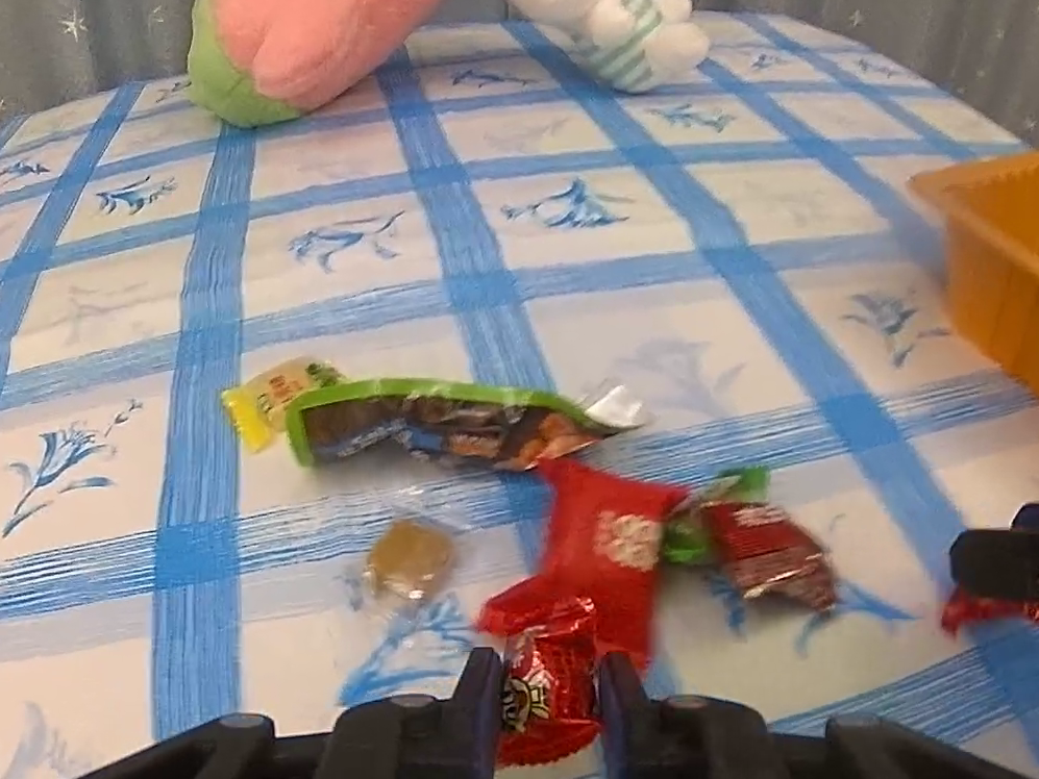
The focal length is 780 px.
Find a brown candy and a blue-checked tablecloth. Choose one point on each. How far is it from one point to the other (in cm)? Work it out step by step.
Brown candy: pixel (410, 554), depth ≈ 22.0 cm
Blue-checked tablecloth: pixel (55, 549), depth ≈ 22.6 cm
Difference in the image plane ≈ 12.9 cm
Depth difference = 22.6 - 22.0 = 0.6 cm
Straight-line distance = √(difference in the image plane² + depth difference²) = √(12.9² + 0.6²) = 12.9 cm
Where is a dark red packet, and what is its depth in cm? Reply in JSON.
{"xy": [769, 549], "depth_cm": 20.9}
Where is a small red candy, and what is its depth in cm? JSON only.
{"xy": [545, 700], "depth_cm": 14.4}
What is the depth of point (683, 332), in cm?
30.8
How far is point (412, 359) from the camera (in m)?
0.293
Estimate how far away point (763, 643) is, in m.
0.215
